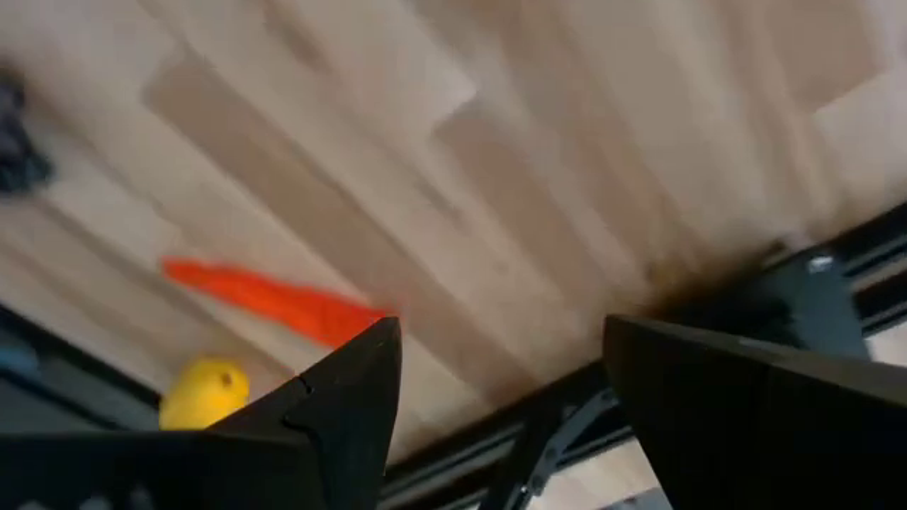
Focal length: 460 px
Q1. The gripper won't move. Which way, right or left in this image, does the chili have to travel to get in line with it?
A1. right

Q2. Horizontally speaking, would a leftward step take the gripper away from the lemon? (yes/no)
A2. no

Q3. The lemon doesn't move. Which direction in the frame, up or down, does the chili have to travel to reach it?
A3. down

